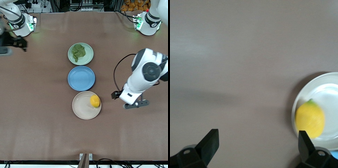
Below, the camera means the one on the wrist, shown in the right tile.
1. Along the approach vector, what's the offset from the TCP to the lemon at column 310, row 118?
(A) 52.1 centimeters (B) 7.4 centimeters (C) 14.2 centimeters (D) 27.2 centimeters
(C) 14.2 centimeters
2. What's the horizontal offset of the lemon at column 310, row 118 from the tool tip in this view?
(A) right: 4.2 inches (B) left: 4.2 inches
(A) right: 4.2 inches
